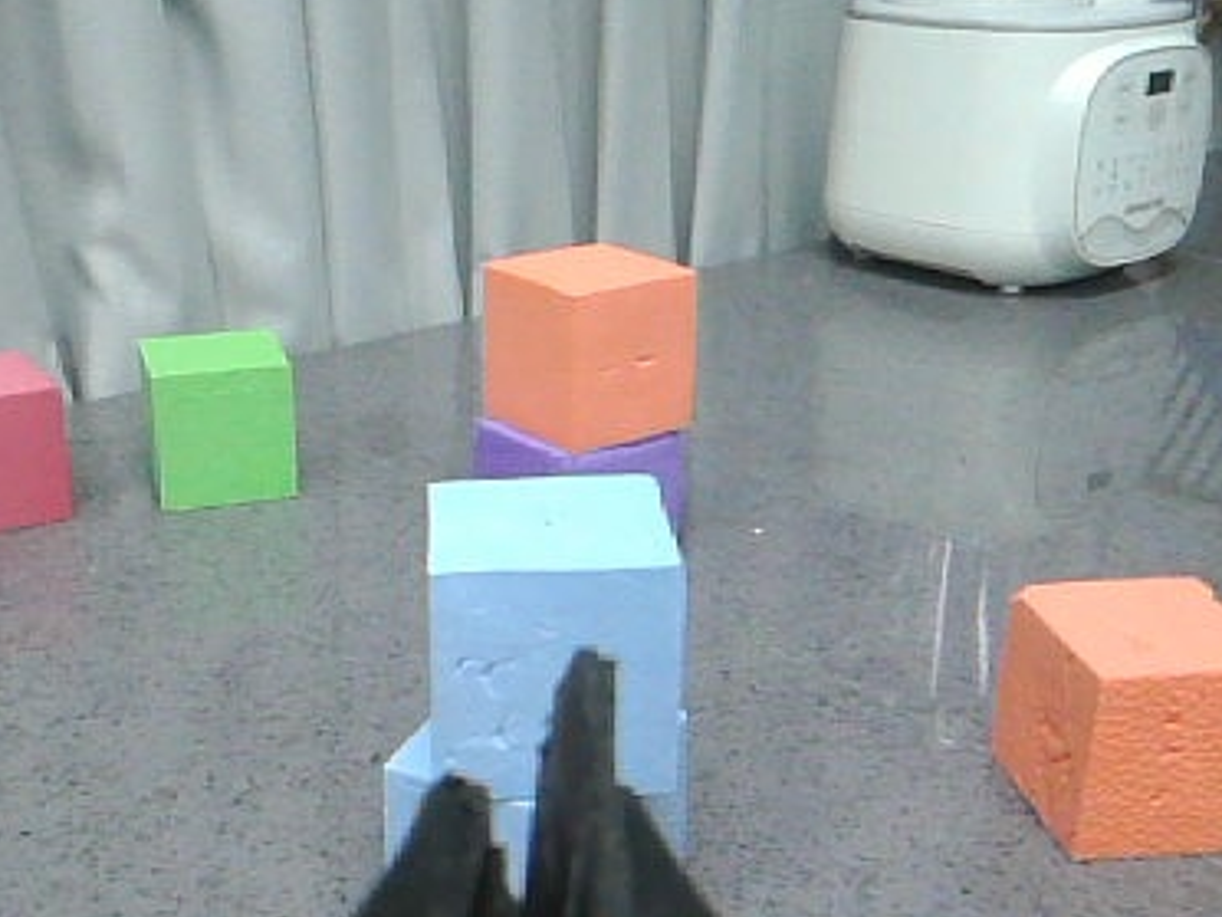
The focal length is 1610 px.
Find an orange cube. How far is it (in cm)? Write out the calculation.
Position in the image: (1148, 728)
Opposite edges: (1148, 580), (1148, 856)
Span in pixels = 856 - 580 = 276 px
Real span ≈ 8.3 cm
Depth = focal length * real span / span in pixels = 1610 * 8.3 / 276 = 48.4 cm
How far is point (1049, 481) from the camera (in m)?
0.743
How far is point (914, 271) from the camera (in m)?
1.103
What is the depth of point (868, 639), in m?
0.596
